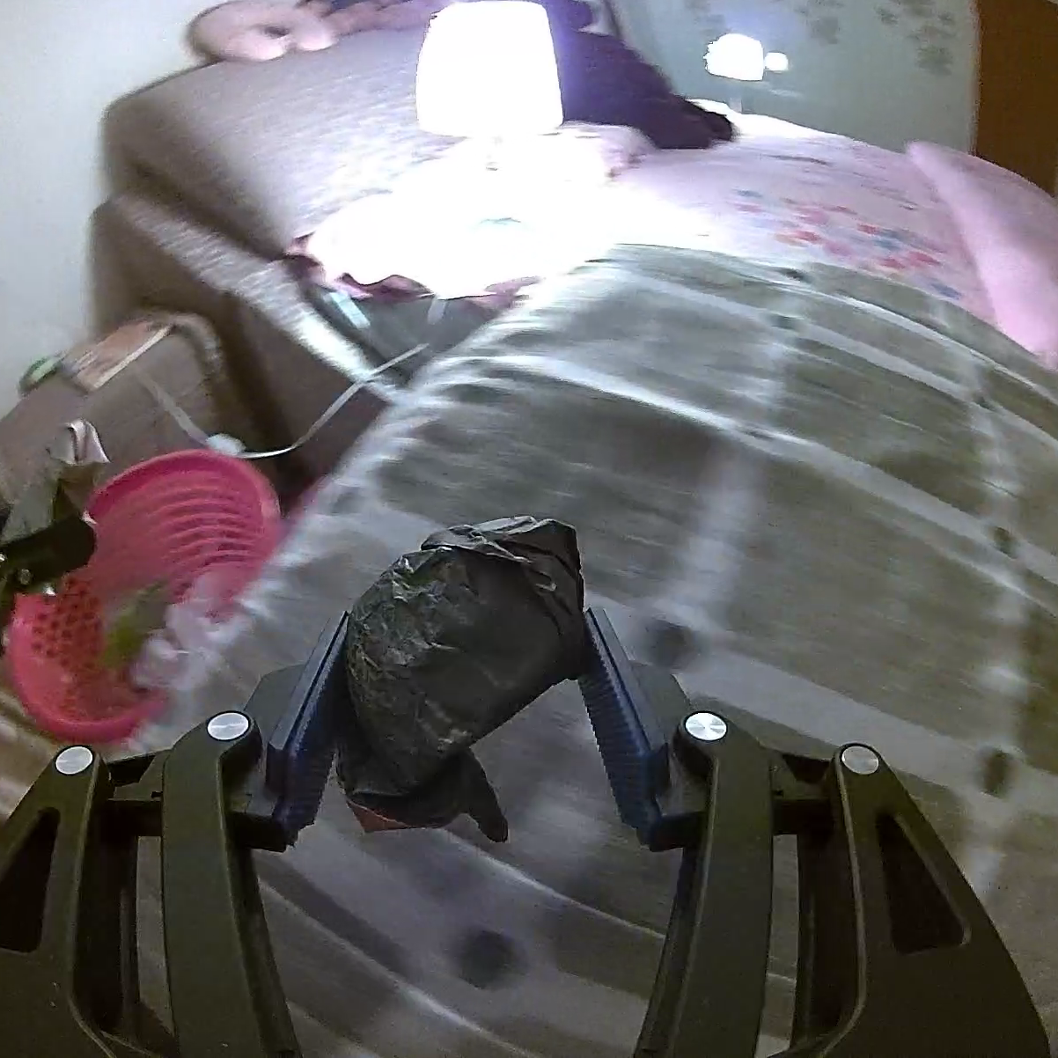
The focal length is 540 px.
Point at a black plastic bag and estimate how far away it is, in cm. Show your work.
Pixel: (470, 627)
Opposite edges: (345, 664), (556, 682)
Size in the image = √((556 − 345)² + (682 − 664)²) = 212 px
Physical size ≈ 3.8 cm
Distance from the camera = focal length × physical size / size in the image = 540 × 3.8 / 212 = 9.7 cm
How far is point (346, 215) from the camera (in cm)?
81.6
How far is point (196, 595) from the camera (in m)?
0.35
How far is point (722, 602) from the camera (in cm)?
15.0
